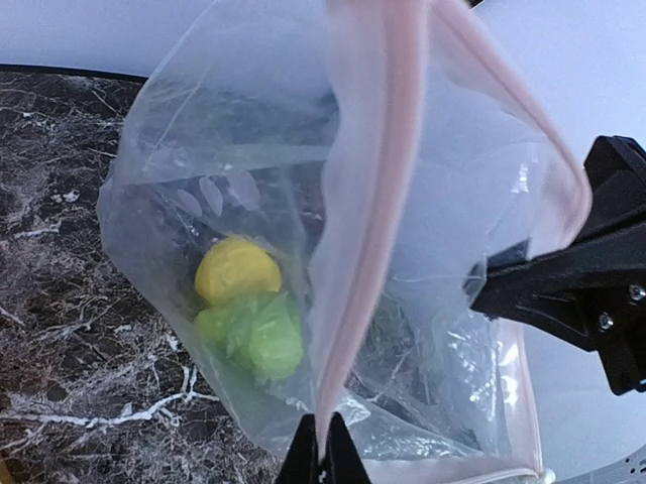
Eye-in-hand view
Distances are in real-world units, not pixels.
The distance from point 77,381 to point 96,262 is 0.104m.
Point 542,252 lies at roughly 0.093m from the camera.
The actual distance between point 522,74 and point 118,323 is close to 0.661m.
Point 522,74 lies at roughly 0.466m from the camera.
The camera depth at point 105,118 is 0.320m.
